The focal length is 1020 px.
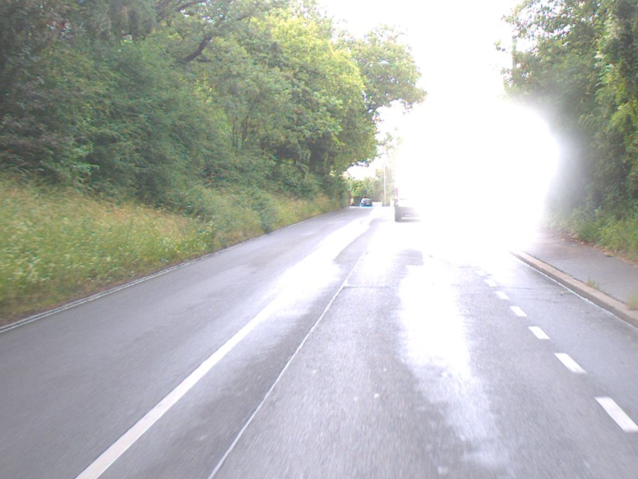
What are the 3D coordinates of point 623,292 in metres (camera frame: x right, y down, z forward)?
(4.17, 0.71, 13.72)

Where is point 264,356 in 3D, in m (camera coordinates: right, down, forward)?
(-0.50, 1.01, 9.54)

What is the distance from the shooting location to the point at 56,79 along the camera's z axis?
79.3ft

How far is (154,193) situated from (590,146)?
12.5 m

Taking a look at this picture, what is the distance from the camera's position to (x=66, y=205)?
67.8ft

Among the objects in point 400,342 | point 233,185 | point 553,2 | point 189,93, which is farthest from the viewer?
point 233,185

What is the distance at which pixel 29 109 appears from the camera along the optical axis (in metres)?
21.4

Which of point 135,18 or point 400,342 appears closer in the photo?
point 400,342

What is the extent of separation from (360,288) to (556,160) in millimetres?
18374

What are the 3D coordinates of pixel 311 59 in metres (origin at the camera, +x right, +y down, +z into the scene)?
(-0.43, -9.58, 56.85)

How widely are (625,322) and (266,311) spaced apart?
4.41m

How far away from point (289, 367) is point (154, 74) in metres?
19.8

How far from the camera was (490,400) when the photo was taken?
23.8 feet

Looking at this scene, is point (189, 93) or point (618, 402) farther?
point (189, 93)

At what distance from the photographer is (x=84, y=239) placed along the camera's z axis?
19.6 m

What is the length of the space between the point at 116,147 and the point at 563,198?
1485 cm

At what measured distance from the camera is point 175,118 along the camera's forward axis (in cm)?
2823

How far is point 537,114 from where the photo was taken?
2689 centimetres

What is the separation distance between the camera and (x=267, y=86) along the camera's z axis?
4389cm

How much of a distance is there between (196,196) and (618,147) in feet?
42.5

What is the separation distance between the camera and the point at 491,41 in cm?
2753

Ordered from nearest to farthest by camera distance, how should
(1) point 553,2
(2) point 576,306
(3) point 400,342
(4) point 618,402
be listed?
(4) point 618,402 < (3) point 400,342 < (2) point 576,306 < (1) point 553,2

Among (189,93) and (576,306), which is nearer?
(576,306)
